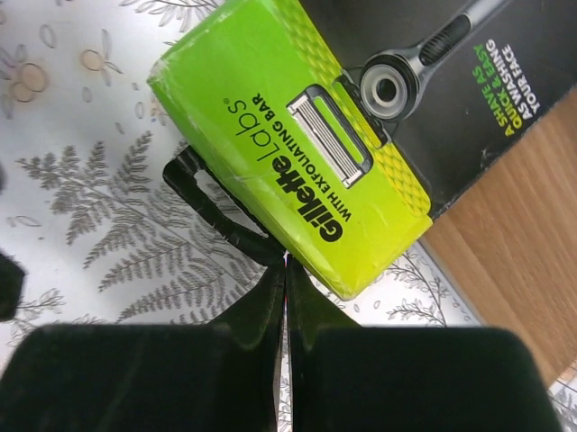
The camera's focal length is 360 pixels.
the surface at (194, 155) camera depth	4.6 in
larger camera distance the surface at (170, 288) or the surface at (462, 313)	The surface at (462, 313)
camera-to-surface at (369, 160) distance	4.6 in
straight-line distance the surface at (189, 128) to the surface at (369, 160)	2.3 in
